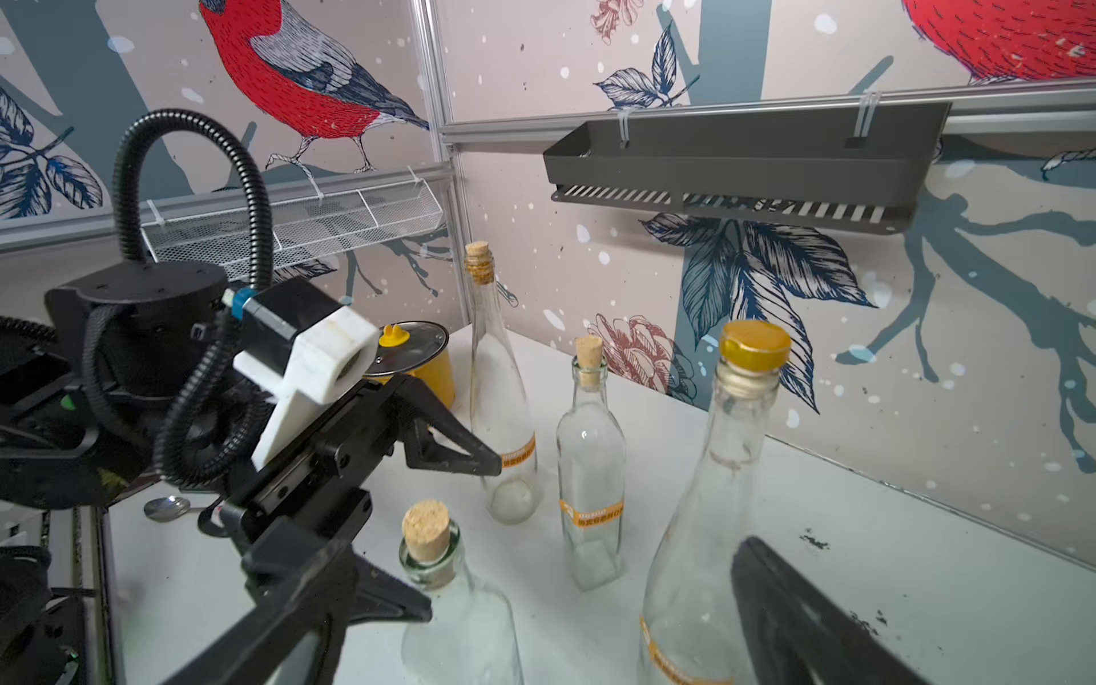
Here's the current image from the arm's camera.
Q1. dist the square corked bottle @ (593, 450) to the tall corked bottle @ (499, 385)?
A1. about 5.0 in

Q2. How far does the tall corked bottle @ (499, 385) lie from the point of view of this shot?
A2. about 16.1 in

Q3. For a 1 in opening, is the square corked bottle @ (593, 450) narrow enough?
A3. no

